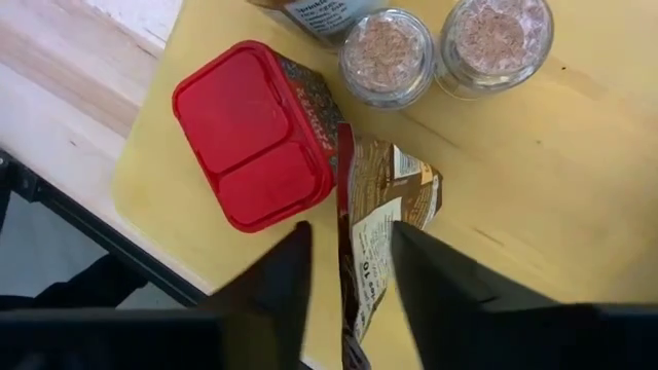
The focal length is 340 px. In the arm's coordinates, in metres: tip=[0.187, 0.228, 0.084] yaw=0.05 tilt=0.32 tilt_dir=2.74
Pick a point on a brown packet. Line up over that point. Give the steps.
Brown packet: pixel (382, 231)
Going straight down, the gripper lands at: (359, 240)
Offset right in the image ≈ 0.006 m
Offset up in the image ≈ 0.000 m
Image right, in the arm's axes = (cos(yaw), sin(yaw)) = (cos(0.05), sin(0.05)) = (0.999, 0.050)
Image up, in the arm's axes = (-sin(yaw), cos(yaw)) = (-0.050, 0.999)
Move = offset right * image right + offset up * image up = 0.006 * (0.999, 0.050) + 0.000 * (-0.050, 0.999) = (0.006, 0.000) m
New position = tip + move = (0.187, 0.228) + (0.006, 0.000) = (0.193, 0.228) m
Length of the move = sqrt(0.006^2 + 0.000^2) = 0.006 m
Lined up to begin with (within 0.02 m)? 0.006 < 0.02, so yes
